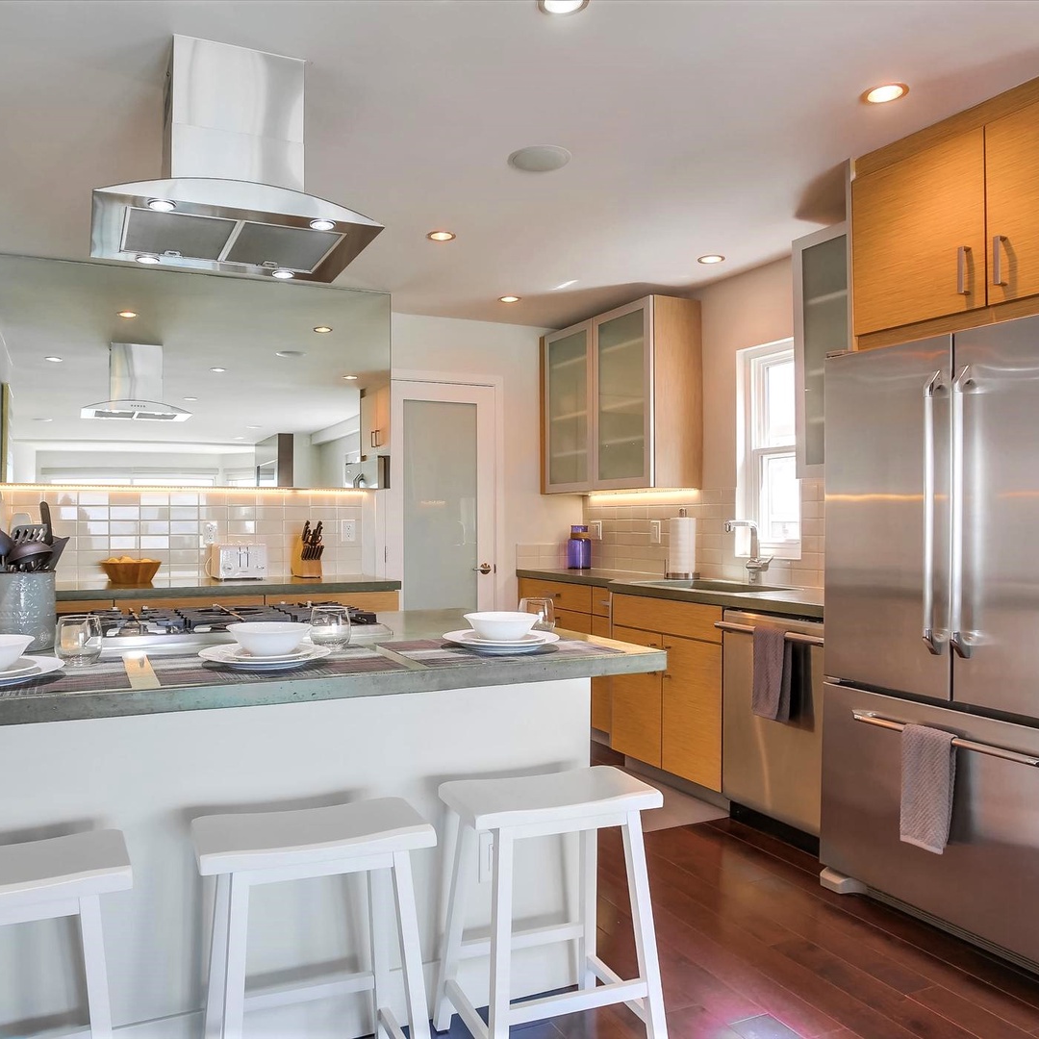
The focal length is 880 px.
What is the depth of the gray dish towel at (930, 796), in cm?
248.4
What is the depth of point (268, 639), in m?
1.778
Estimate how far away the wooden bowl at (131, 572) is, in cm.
419.5
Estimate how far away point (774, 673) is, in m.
3.266
